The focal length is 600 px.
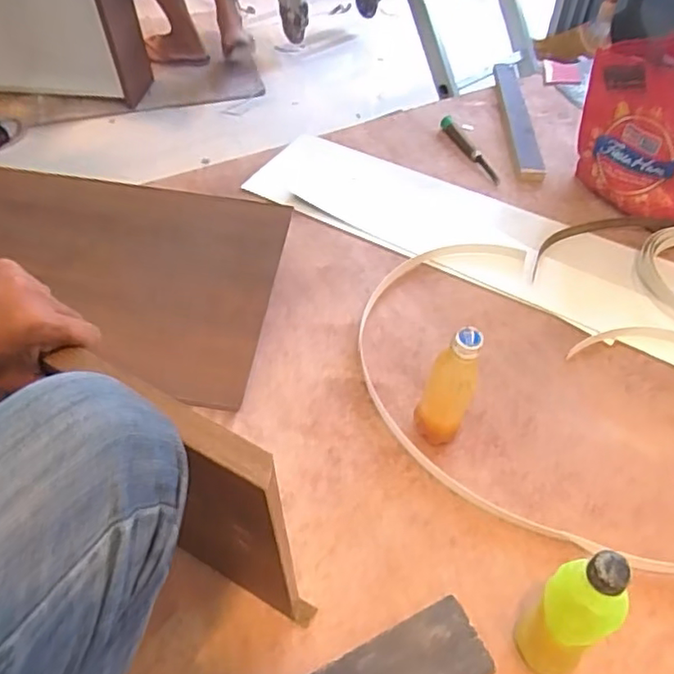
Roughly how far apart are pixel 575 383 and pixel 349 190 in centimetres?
50.0

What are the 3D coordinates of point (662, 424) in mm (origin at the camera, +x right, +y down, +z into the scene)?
(419, 113, 765)

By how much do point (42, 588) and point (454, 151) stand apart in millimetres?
1032

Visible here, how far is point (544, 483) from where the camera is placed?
2.381 ft

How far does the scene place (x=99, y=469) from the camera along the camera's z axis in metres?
0.312

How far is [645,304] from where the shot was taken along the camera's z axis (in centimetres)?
88.2

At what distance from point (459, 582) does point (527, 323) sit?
390 millimetres

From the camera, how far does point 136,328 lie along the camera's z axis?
0.822 metres

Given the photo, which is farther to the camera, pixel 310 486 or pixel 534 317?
pixel 534 317

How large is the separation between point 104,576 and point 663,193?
981mm

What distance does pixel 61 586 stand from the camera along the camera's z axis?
0.960 ft

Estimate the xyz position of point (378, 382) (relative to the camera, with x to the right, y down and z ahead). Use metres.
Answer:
(0.057, 0.061, 0.821)

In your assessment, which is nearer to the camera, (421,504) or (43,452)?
(43,452)

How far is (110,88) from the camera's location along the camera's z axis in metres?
1.813

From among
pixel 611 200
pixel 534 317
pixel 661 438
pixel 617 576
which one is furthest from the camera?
pixel 611 200

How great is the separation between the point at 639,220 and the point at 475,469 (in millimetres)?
548

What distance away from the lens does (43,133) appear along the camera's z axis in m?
1.787

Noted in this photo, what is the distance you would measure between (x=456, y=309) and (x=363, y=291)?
0.143 m

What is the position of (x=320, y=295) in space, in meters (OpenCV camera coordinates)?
(-0.025, -0.064, 0.926)

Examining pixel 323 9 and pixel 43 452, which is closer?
pixel 43 452

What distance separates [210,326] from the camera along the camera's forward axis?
822 millimetres

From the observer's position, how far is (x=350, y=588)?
0.654 meters

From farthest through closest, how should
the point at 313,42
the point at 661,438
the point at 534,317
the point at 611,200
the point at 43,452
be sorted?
the point at 313,42 → the point at 611,200 → the point at 534,317 → the point at 661,438 → the point at 43,452
